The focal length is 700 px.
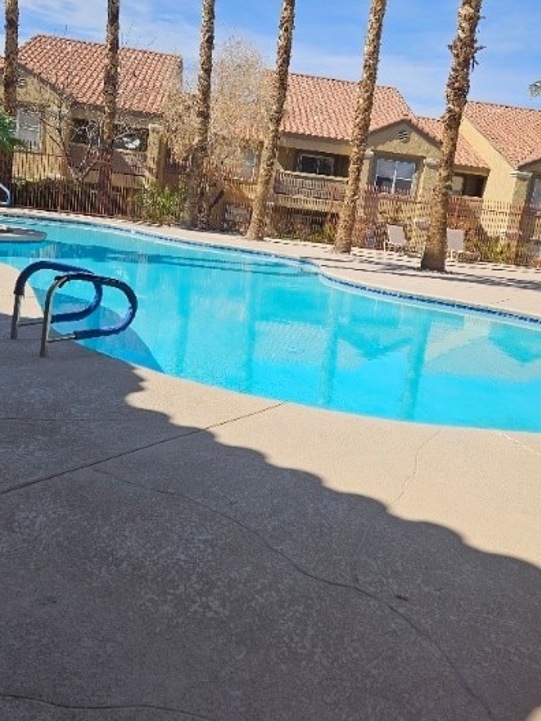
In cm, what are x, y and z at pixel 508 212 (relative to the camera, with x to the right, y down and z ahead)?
(899, -560, 2597)

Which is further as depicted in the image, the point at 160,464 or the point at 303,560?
the point at 160,464

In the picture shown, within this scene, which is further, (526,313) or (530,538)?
(526,313)

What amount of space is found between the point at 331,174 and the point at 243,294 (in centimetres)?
2112

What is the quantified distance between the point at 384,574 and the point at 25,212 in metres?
21.3

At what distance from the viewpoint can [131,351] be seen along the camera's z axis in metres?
9.14

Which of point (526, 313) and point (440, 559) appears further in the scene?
point (526, 313)

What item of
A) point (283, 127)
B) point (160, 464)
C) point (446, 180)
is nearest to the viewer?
point (160, 464)

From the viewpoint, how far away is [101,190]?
80.8ft

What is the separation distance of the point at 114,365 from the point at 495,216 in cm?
2343

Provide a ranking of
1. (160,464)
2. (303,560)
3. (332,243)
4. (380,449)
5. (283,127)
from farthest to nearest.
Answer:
(283,127)
(332,243)
(380,449)
(160,464)
(303,560)

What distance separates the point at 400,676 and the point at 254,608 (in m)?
0.59

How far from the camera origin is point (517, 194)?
32805 millimetres

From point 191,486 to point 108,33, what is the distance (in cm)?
2233

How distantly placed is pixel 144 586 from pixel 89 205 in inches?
932

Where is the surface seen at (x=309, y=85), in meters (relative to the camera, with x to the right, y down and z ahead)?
(2.05, -14.54, 36.11)

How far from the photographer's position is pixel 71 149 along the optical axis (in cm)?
2696

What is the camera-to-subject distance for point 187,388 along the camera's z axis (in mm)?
5555

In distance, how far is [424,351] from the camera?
10.7 meters

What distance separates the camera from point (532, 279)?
20.3m

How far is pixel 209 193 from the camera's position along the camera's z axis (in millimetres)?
25370

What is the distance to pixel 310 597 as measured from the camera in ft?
9.33

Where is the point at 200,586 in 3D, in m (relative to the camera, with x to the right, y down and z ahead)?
(-0.28, 0.89, 2.84)
